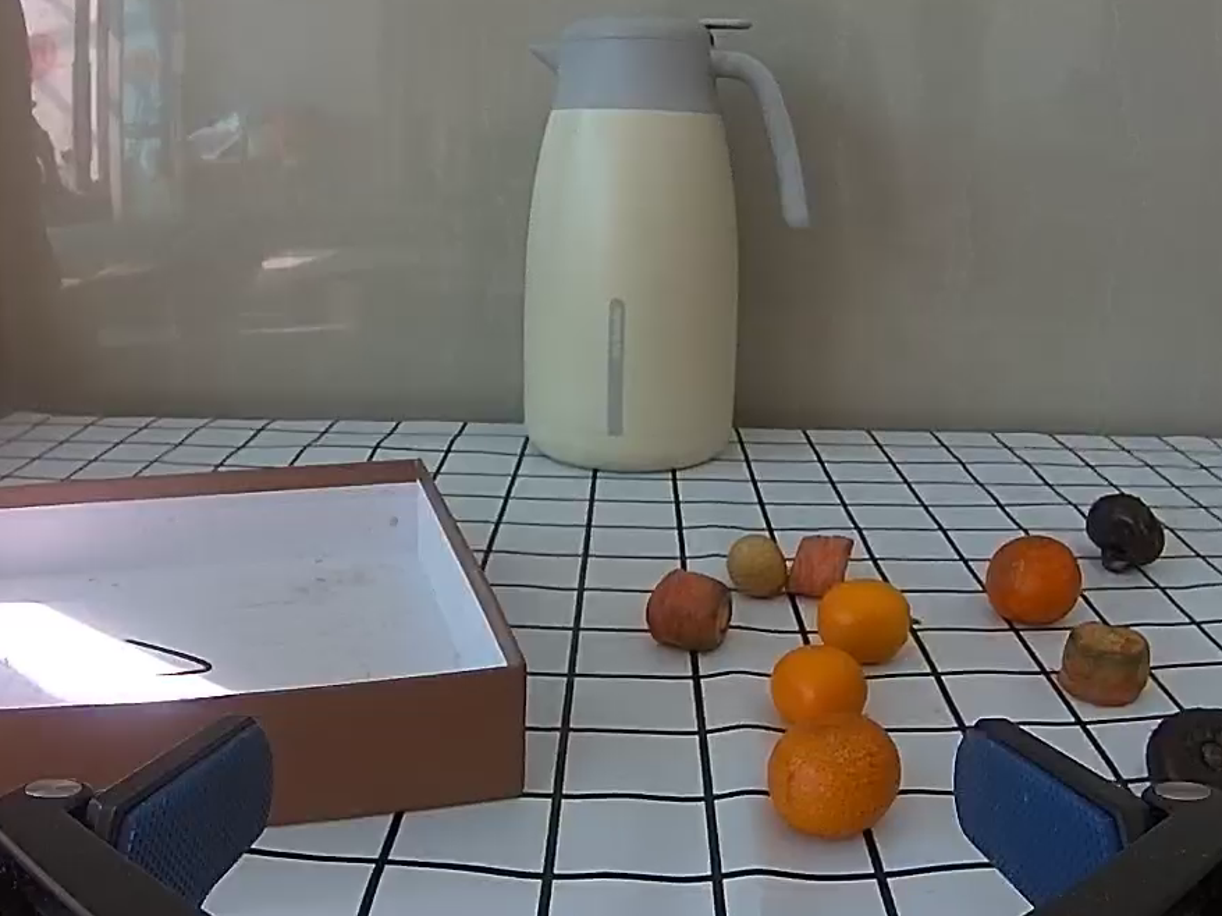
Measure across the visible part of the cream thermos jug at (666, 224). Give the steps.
Actual size: about 26.6 cm
Edge pixels: (658, 468), (674, 20)
Size in the image = sqrt((674 - 658)^2 + (468 - 20)^2) = 448 px
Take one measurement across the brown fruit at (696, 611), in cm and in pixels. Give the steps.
Actual size: about 3.3 cm
Edge pixels: (646, 603), (730, 617)
Size in the image = sqrt((730 - 646)^2 + (617 - 603)^2) = 85 px
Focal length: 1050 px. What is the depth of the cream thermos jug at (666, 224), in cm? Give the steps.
Distance from the camera = focal length * actual size / size in the image = 1050 * 26.6 / 448 = 62.3 cm
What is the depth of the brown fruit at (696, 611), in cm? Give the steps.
Distance from the camera = focal length * actual size / size in the image = 1050 * 3.3 / 85 = 40.8 cm
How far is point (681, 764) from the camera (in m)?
0.331
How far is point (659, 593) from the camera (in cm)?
40.5
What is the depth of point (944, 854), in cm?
28.1
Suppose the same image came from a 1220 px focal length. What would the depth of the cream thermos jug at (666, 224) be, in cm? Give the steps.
Distance from the camera = focal length * actual size / size in the image = 1220 * 26.6 / 448 = 72.4 cm
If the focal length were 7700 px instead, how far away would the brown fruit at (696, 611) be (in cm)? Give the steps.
Distance from the camera = focal length * actual size / size in the image = 7700 * 3.3 / 85 = 298.9 cm
